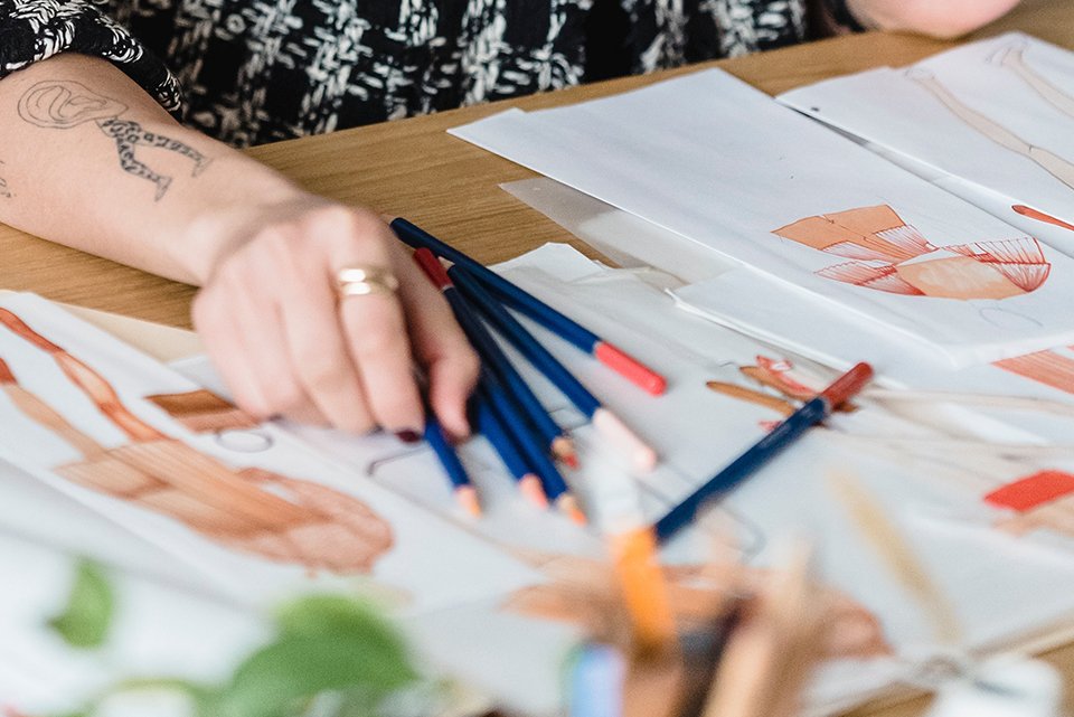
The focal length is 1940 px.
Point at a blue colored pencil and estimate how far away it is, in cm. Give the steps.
Location: (537, 310)
Edges: (392, 220), (665, 388)
Size in pixels = √((665 − 392)² + (388 − 220)²) = 321 px
Actual size ≈ 15.0 cm
Distance from the camera = focal length × actual size / size in pixels = 1940 × 15.0 / 321 = 90.7 cm
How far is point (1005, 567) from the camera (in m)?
0.769
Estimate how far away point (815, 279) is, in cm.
97.4
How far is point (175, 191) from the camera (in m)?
0.938
